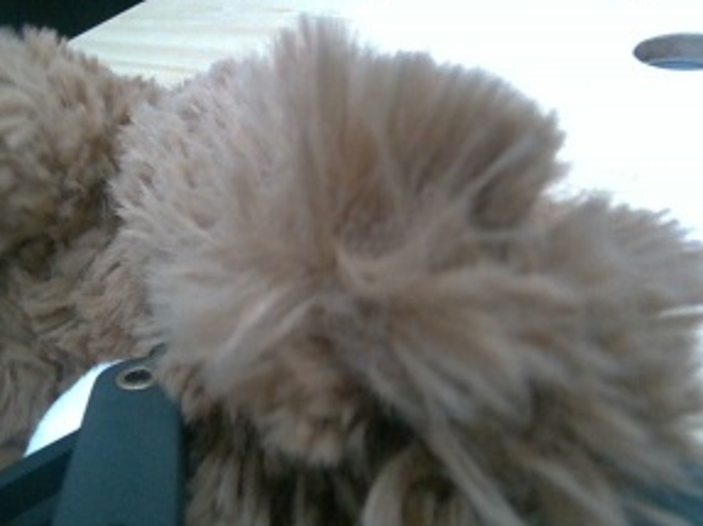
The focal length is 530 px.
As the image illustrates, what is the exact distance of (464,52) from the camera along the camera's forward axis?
37.3 cm

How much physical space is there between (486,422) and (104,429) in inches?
1.81

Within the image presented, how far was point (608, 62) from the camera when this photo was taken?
0.33 m

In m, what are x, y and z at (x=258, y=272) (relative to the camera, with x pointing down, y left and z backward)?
(0.001, 0.013, -0.072)

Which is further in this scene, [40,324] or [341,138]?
[40,324]

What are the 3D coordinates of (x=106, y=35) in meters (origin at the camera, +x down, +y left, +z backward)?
(-0.244, 0.261, -0.537)

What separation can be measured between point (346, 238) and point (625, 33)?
1.199 feet

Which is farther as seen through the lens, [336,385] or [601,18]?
[601,18]

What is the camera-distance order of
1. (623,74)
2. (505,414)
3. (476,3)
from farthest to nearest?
(476,3), (623,74), (505,414)

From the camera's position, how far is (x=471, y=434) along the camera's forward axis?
0.06m

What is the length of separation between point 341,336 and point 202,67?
0.42m

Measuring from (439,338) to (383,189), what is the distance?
0.02 metres

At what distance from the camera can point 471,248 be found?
0.07 metres

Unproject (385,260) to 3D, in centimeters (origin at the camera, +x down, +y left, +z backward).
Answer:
(0.0, -0.4, -7.0)

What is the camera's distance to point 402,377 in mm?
65

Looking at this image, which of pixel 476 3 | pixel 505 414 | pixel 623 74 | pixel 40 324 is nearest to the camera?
pixel 505 414

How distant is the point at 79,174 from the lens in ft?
0.36

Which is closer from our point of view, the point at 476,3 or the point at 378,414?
the point at 378,414

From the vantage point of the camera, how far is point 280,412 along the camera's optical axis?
64 millimetres

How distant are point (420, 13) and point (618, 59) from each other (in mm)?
169

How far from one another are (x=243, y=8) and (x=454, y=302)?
54.1cm

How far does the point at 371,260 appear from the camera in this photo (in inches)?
2.77

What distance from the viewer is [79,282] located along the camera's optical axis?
0.342 feet
